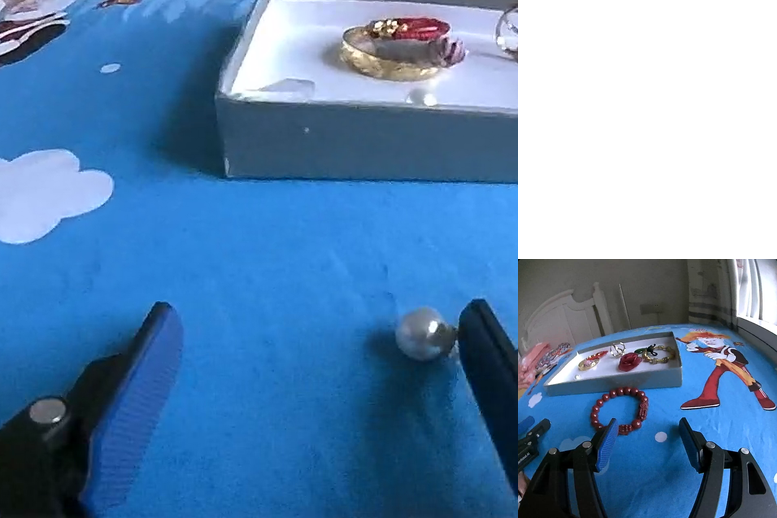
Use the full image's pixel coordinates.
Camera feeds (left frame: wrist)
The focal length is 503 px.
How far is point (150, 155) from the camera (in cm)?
20.1
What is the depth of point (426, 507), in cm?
9.2
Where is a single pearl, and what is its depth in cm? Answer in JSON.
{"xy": [423, 336], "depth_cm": 12.0}
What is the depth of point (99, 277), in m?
0.146
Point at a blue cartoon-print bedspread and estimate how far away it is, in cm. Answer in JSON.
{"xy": [242, 236], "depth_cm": 16.2}
